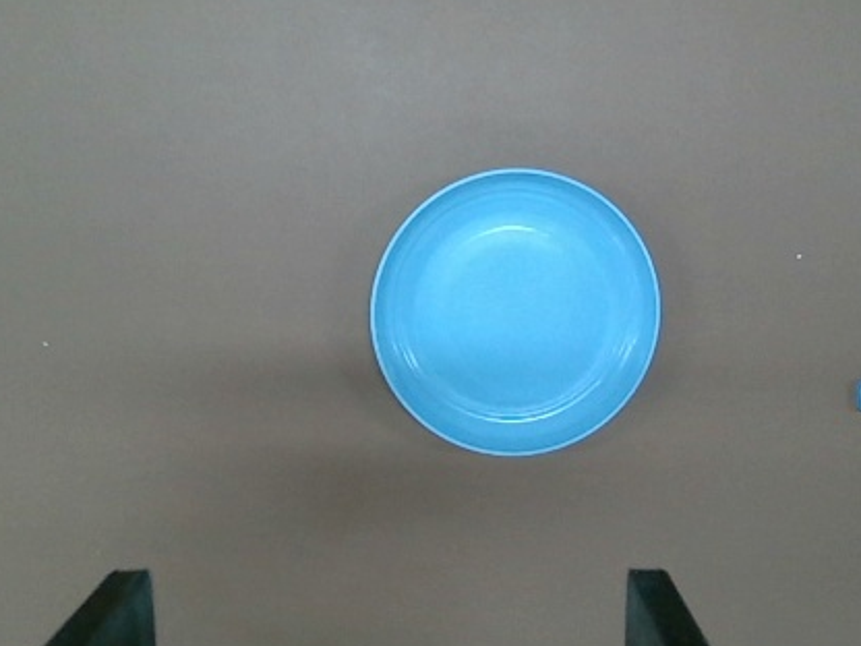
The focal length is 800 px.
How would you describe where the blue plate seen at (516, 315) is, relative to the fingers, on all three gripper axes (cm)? right 6.1 / up 0.5 / forward 40.1
